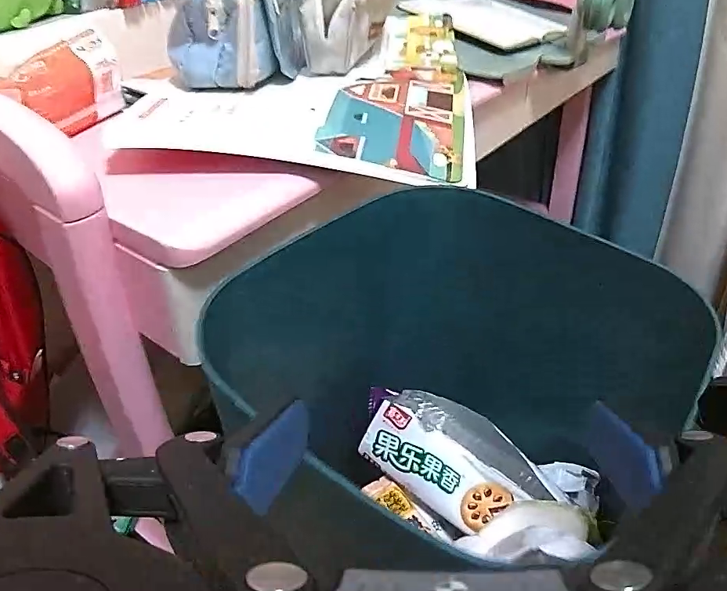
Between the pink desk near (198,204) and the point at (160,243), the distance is 4.7 cm.
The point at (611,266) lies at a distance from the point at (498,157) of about 118.6 cm.
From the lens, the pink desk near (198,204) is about 36.5 cm away.
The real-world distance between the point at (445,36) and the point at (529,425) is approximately 45.1 cm.
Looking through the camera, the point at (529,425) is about 42.0 cm away.
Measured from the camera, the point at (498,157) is 144.4 cm away.
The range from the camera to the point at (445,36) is 63.0 cm.
